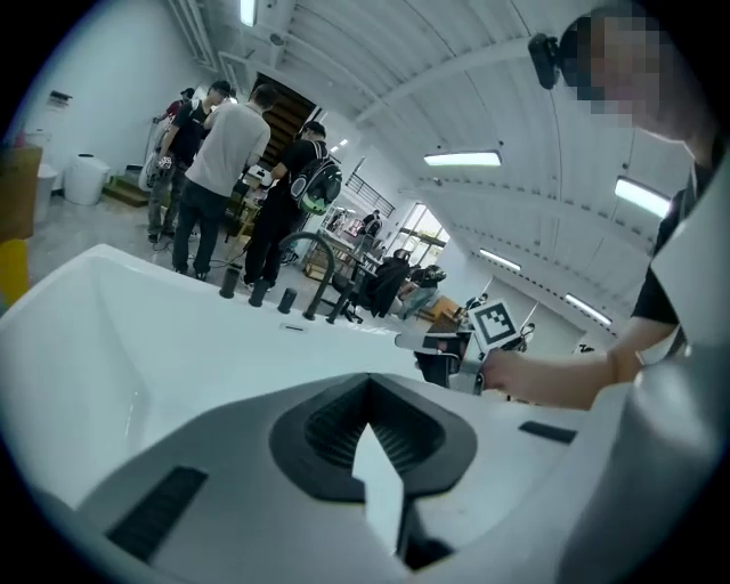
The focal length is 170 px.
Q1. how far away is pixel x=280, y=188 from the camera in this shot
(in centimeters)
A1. Estimated at 107.2 centimeters.

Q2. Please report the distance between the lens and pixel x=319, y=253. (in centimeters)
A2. Estimated at 252.5 centimeters.

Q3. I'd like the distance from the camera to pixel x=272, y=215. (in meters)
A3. The camera is 1.135 meters from pixel x=272, y=215.

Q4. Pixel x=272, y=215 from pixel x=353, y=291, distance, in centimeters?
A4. Best guess: 94.5 centimeters.

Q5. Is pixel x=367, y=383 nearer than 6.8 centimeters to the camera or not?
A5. no

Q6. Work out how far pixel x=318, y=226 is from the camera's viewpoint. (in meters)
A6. The camera is 2.623 meters from pixel x=318, y=226.

